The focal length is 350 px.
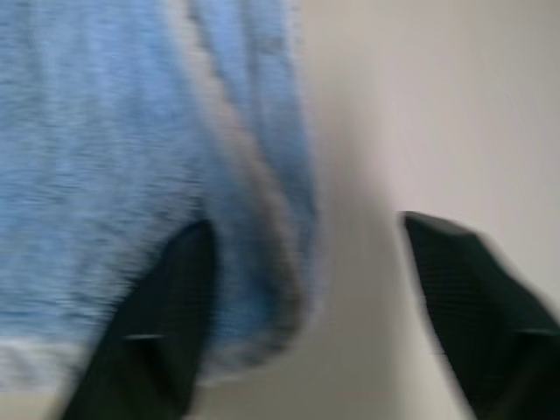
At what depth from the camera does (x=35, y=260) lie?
82 mm

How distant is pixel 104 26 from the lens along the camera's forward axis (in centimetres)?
9.4

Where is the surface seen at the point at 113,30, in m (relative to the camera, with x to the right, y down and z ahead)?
(-0.044, -0.049, 0.092)

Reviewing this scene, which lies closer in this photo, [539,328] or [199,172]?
[539,328]

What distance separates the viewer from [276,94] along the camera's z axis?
0.093 metres

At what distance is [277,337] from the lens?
8.7 centimetres

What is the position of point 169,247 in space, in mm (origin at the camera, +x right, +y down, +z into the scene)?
(-23, 8, 73)

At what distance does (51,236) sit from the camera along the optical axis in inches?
3.29

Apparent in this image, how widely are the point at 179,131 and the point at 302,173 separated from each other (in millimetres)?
33

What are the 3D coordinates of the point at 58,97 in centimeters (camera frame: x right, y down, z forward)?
(-5.8, -3.0, 9.1)

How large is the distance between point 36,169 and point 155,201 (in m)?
0.032

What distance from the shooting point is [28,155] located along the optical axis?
89mm

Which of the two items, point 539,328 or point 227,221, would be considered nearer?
point 539,328

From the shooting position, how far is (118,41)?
9.2cm

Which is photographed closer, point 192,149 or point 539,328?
point 539,328

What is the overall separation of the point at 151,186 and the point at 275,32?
55 millimetres

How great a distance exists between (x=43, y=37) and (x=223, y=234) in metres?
0.078

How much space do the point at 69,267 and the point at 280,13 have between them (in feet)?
0.288

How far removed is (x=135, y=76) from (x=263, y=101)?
0.035m

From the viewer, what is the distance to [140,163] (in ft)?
0.289

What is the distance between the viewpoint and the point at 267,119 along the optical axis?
0.090m
